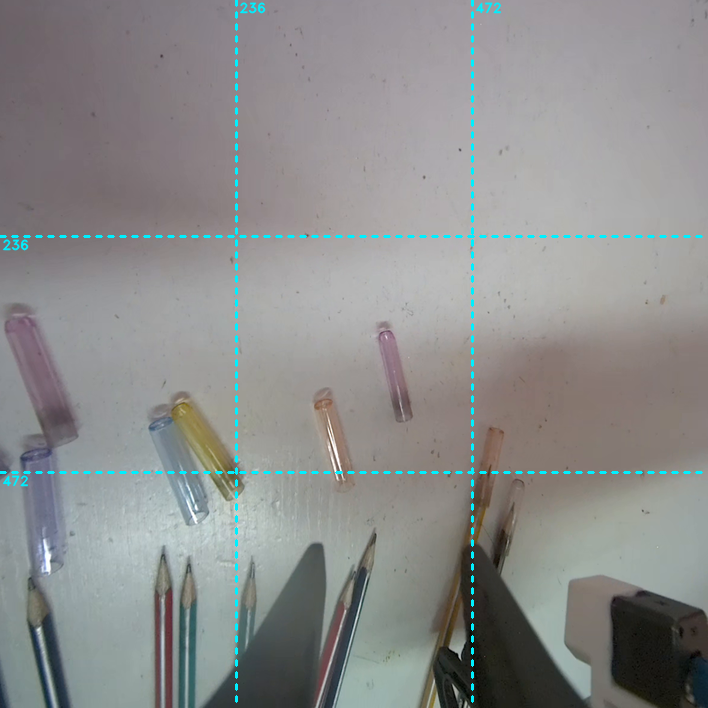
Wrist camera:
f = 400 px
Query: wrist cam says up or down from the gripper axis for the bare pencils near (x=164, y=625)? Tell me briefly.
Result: Camera frame says down.
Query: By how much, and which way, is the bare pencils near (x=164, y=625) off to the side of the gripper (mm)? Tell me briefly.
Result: My estimate is 107 millimeters to the left.
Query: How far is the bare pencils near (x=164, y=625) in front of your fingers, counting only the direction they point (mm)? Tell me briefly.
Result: 50 millimeters from the fingertips.
